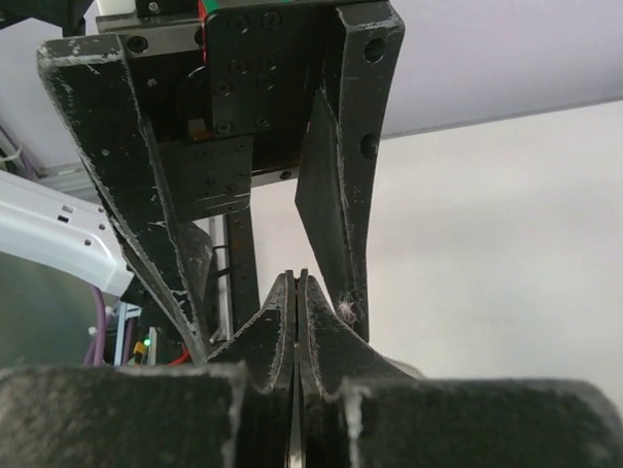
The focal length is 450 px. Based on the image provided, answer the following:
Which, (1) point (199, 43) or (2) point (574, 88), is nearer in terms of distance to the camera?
(1) point (199, 43)

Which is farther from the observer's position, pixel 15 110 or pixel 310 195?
pixel 15 110

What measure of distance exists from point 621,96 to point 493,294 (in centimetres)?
50.8

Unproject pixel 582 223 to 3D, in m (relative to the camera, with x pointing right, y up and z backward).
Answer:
(0.333, 0.013, -0.550)

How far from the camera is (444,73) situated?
0.667m

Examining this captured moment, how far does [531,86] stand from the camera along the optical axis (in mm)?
710

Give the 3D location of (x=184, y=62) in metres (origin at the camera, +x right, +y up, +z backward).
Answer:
(-0.039, 0.053, -0.137)

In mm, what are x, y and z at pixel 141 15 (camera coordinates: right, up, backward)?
(-50, 64, -130)

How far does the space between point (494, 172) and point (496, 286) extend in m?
0.182

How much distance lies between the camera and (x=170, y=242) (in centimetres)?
14.4

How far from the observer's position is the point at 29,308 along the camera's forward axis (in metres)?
0.521

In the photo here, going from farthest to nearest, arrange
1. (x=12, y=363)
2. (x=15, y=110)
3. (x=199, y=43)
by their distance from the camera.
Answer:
1. (x=15, y=110)
2. (x=12, y=363)
3. (x=199, y=43)

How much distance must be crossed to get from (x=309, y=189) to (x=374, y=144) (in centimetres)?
3.8

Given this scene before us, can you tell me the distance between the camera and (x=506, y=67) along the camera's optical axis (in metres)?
0.674

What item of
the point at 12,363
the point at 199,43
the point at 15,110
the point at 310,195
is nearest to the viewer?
the point at 199,43

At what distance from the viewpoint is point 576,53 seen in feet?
2.218

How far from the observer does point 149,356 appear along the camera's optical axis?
0.476m

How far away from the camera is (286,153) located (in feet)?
0.633

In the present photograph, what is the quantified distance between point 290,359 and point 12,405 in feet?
0.180

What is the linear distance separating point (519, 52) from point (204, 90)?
0.656 metres

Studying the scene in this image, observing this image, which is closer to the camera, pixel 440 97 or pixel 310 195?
pixel 310 195

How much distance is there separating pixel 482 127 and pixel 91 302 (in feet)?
1.935

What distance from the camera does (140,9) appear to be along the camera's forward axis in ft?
0.418
